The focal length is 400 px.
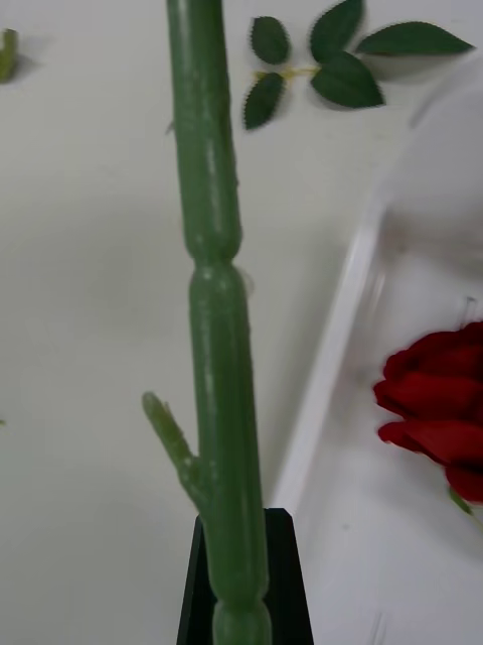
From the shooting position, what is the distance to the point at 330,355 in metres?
0.248

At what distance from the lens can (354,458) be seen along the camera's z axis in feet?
0.761

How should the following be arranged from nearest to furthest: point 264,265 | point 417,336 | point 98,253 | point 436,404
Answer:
point 436,404 < point 417,336 < point 264,265 < point 98,253

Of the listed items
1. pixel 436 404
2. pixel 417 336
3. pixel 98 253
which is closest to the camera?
pixel 436 404

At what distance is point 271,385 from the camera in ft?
0.848

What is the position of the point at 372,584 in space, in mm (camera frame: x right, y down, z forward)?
(75, 143, 216)

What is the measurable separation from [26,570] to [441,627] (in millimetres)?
278

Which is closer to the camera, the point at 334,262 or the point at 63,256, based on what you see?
the point at 334,262

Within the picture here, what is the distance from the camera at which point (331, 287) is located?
0.258 metres

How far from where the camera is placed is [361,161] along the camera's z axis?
268 mm

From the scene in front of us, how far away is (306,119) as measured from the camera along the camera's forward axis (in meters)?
0.287

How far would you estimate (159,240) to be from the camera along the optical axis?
1.013 feet

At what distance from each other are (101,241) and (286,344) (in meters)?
0.179

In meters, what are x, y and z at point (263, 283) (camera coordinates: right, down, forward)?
(0.018, -0.028, 0.274)

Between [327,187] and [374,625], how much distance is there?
26.4cm

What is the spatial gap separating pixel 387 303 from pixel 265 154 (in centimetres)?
14.3

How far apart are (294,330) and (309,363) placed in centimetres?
2.4

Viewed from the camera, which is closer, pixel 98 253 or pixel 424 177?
pixel 424 177

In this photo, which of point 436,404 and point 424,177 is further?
point 424,177

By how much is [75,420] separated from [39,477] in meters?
0.053

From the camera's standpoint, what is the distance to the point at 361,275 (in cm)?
24.6

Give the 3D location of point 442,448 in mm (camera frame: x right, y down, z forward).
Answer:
(98, 59, 186)

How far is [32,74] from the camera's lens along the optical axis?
398 mm
